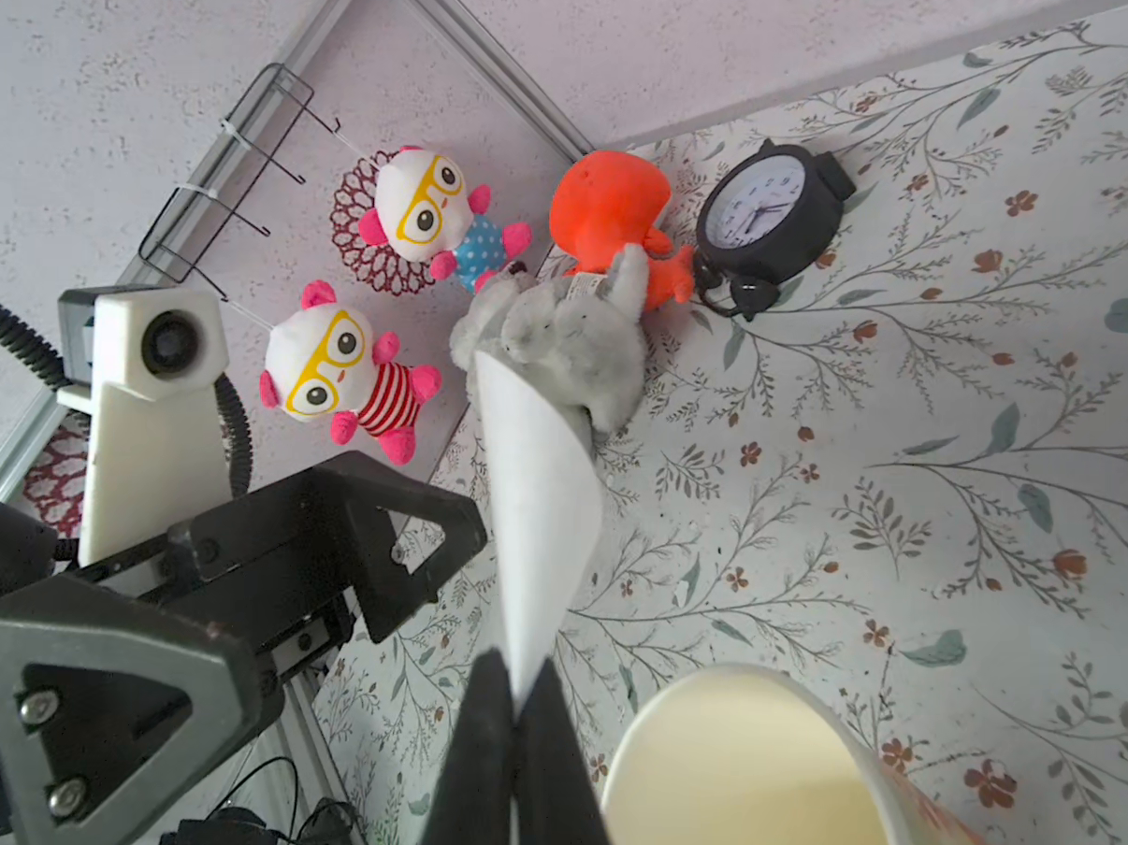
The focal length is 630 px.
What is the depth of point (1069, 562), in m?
0.278
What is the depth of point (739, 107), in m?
0.681
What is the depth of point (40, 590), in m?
0.147
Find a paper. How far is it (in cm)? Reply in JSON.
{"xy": [549, 541], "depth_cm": 9.9}
